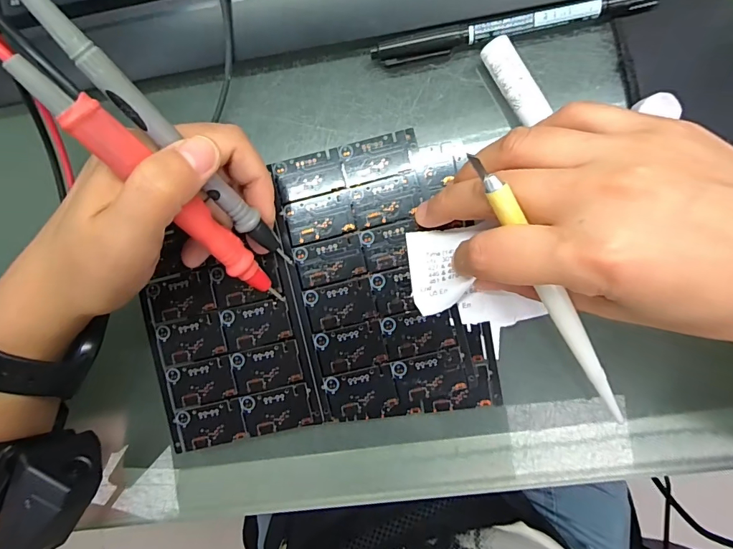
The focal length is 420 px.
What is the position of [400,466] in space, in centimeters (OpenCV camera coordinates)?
(1.9, 11.0, 24.3)

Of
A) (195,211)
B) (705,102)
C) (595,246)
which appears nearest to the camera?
(595,246)

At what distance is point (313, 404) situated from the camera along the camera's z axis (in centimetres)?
22.7

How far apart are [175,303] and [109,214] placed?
3.34 inches

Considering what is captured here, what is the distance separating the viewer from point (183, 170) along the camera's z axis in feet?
0.499

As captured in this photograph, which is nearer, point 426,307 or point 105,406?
point 426,307

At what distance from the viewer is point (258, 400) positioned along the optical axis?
8.95 inches

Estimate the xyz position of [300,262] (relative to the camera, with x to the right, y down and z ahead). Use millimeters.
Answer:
(-36, -7, 227)

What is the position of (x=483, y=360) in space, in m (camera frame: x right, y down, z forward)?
(0.062, 0.046, 0.228)

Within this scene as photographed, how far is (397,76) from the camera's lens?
0.232m

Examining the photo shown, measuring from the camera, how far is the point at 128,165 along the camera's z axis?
151 millimetres

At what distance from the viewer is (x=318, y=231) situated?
22.7cm

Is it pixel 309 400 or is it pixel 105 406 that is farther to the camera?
pixel 105 406

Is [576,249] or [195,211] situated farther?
[195,211]

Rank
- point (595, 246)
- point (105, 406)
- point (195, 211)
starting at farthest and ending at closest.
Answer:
1. point (105, 406)
2. point (195, 211)
3. point (595, 246)

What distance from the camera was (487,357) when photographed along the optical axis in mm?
228

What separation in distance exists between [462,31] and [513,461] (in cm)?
23.4

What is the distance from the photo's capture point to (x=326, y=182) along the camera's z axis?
228 mm

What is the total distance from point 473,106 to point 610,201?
108mm

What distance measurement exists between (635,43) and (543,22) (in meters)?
0.048

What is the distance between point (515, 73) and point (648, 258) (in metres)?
0.120

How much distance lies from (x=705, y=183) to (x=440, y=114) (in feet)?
0.413

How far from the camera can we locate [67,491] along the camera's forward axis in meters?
0.185
